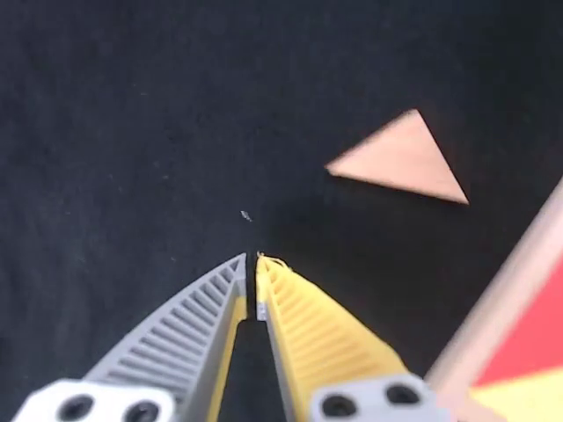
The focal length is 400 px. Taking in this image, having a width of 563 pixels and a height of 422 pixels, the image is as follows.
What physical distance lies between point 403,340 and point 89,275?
0.12 m

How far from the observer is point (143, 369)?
0.08 m

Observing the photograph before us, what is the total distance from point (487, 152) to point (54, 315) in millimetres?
162

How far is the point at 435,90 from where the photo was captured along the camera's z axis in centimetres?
13.4

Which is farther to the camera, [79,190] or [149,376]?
[79,190]

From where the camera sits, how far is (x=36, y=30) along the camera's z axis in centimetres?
13.0

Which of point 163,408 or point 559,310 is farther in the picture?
point 559,310

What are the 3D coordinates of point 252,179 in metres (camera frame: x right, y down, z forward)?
(-0.007, -0.009, 0.138)

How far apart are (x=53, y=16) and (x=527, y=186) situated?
0.17 meters

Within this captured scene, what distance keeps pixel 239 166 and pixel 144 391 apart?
0.266 feet

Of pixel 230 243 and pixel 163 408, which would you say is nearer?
pixel 163 408

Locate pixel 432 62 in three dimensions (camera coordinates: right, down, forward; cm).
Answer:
(5.3, -4.7, 13.2)

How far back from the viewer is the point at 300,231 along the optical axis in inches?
5.55

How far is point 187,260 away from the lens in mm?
142

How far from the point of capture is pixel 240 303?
0.12 m

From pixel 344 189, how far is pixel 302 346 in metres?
0.06

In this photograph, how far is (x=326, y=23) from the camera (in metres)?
0.13

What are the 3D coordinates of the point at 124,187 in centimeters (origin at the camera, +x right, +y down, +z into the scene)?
(-5.1, -0.6, 13.8)

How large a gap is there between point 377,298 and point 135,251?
0.289ft

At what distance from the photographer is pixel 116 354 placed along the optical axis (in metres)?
0.09

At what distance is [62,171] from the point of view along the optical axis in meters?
0.14
